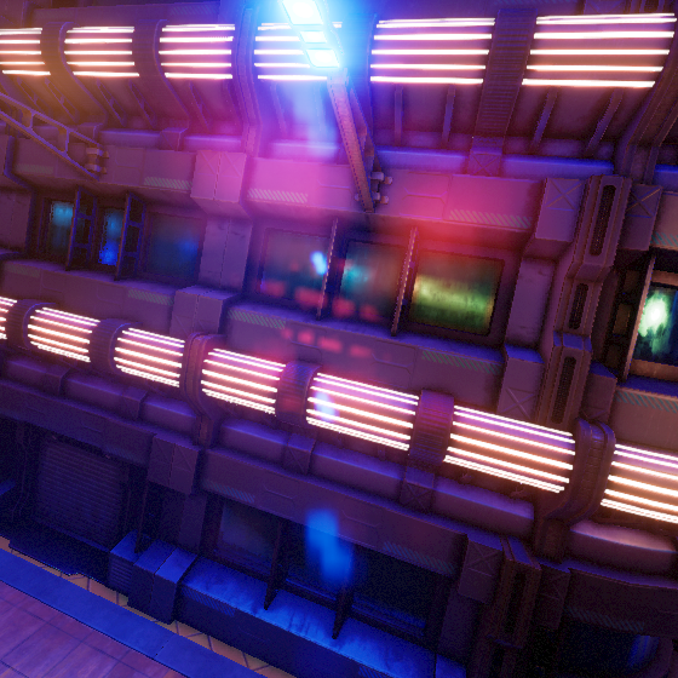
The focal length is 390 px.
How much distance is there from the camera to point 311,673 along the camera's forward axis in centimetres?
604

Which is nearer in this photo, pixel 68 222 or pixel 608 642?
pixel 608 642

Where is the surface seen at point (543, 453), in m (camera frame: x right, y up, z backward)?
(2.33, -1.30, -4.61)

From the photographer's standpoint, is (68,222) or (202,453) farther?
(68,222)

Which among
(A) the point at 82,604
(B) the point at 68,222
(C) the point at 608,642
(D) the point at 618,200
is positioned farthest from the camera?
(B) the point at 68,222

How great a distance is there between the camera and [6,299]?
6733mm

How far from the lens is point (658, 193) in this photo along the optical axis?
4.53 m

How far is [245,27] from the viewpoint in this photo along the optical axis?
203 inches

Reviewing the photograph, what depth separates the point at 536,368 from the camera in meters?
4.94

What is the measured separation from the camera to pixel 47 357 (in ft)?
24.9

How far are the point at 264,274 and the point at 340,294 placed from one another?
4.64 feet

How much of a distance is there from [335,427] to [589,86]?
16.8ft

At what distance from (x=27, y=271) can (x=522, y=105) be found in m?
8.66

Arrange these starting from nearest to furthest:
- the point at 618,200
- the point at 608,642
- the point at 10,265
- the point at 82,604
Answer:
the point at 618,200
the point at 608,642
the point at 82,604
the point at 10,265

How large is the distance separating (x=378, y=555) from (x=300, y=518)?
4.96 feet

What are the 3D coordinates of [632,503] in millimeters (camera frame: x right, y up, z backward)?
(3202, -1784, -4466)

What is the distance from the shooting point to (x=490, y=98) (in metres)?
4.81

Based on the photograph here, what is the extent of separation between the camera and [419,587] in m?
6.30

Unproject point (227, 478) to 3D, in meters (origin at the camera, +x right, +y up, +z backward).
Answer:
(-1.81, -2.23, -6.22)

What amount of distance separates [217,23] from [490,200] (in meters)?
4.95

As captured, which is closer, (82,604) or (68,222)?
(82,604)

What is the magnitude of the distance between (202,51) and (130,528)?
821 cm

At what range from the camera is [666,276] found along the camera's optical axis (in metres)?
5.21
